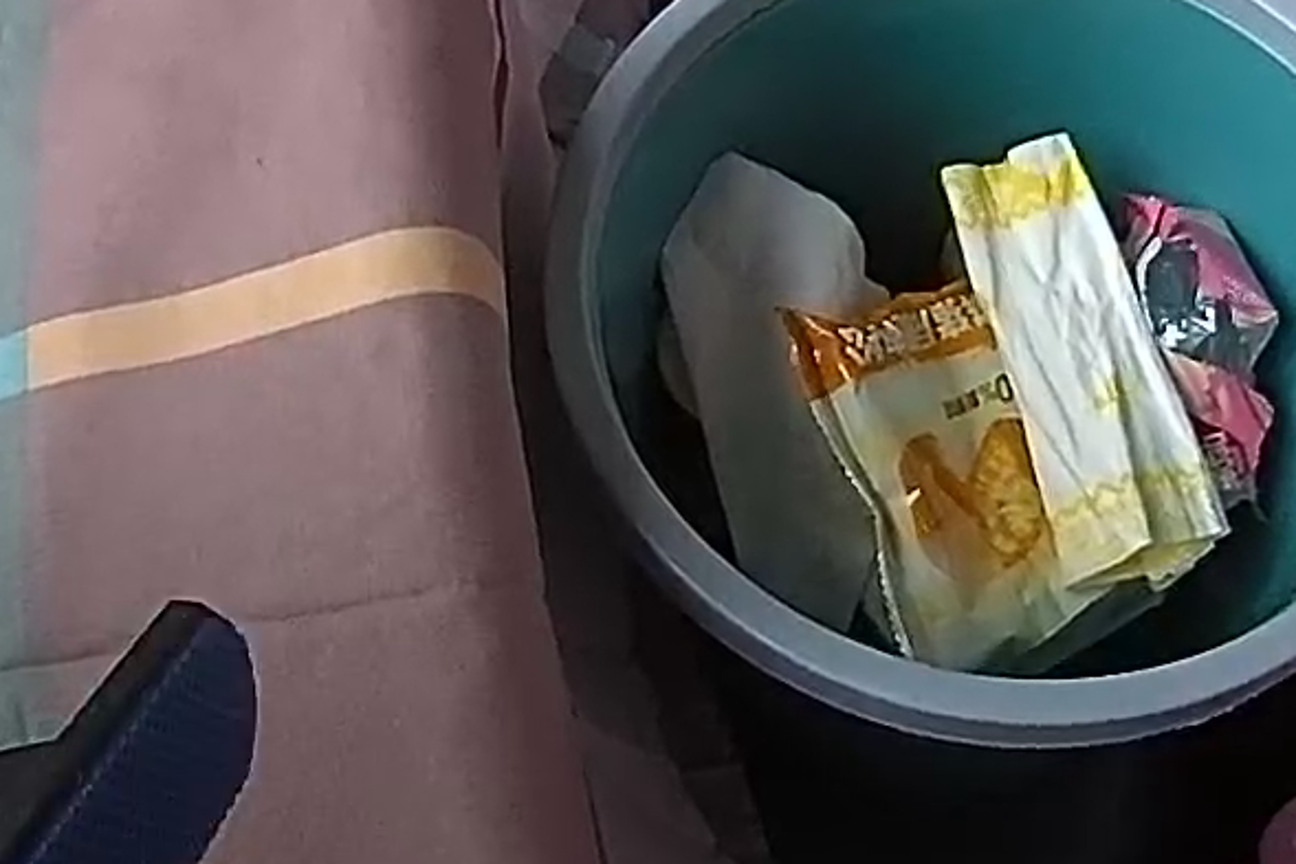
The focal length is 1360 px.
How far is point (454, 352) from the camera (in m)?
0.255
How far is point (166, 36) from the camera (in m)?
0.290
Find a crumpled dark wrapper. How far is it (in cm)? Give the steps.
Position in the image: (1202, 291)
Edge pixels: (1166, 198), (1267, 454)
Size in pixels = sqrt((1267 - 1166)^2 + (454 - 198)^2) = 275 px
Actual size: about 8.3 cm
Depth = focal length * actual size / size in pixels = 1360 * 8.3 / 275 = 41.0 cm
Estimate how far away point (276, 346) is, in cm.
25.2
